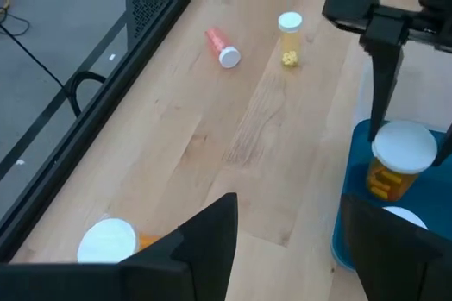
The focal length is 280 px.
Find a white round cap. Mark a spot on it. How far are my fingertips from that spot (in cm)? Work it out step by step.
Where the fingertips would meet: at (291, 206), depth ~ 11.0 cm
White round cap: at (109, 245), depth ~ 20.8 cm
Ahead = object depth - fingertip depth = 20.8 - 11.0 = 9.8 cm
Right of the fingertips ~ -12.7 cm
Down from the fingertips ~ 4.7 cm
Distance = sqrt(ahead**2 + right**2 + down**2) = sqrt(9.8**2 + (-12.7)**2 + 4.7**2) = 16.7 cm
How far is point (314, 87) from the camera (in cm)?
34.1
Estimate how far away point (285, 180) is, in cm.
29.1
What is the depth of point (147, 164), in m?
0.311
